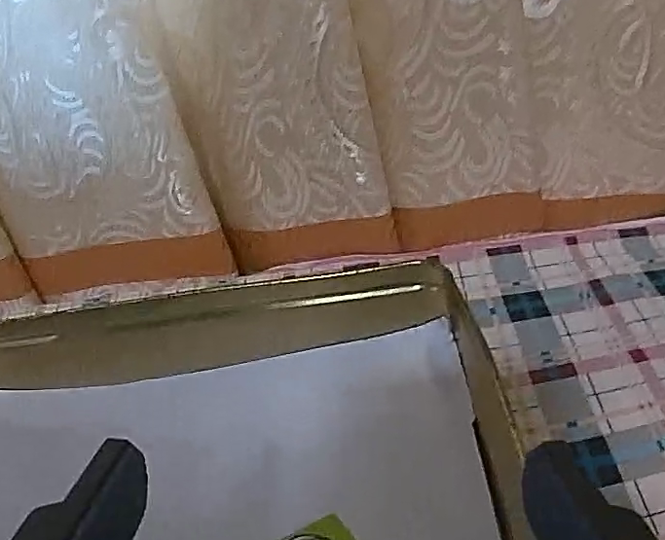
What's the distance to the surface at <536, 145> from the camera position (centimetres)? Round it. From the viewpoint of this photo, the surface at <536, 145> is 33 cm away.
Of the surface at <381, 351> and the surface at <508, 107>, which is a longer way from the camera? Comparing how far the surface at <381, 351> and the surface at <508, 107> are from the camera, the farther is the surface at <508, 107>.
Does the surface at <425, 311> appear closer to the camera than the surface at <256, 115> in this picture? Yes
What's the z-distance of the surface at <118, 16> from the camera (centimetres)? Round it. From the lens, the surface at <118, 16> is about 28 cm away.
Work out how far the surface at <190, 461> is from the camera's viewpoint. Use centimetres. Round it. Relative to the camera, the surface at <190, 461> sits at a depth of 22 cm.
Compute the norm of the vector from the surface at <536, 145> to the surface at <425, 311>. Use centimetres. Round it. A straight line from the surface at <536, 145> to the surface at <425, 311> would be 14 cm long.
